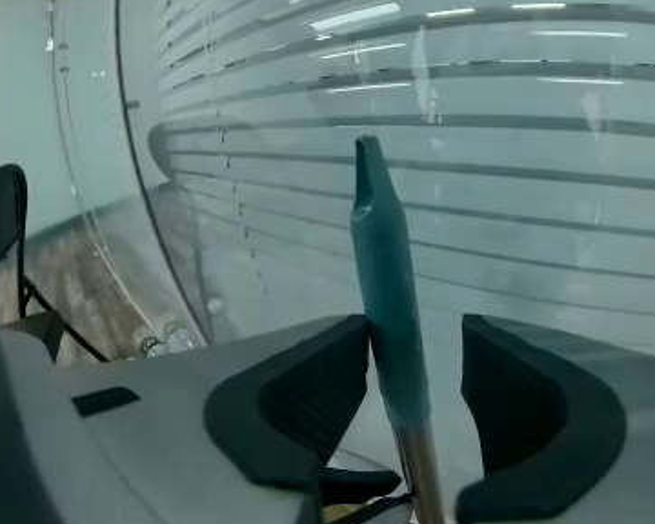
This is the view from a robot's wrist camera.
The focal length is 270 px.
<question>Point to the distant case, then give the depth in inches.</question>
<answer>I can't find the distant case in this picture.</answer>
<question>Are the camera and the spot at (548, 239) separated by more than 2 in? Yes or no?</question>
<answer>Yes</answer>
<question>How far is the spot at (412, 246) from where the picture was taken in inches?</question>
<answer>6.1 in</answer>
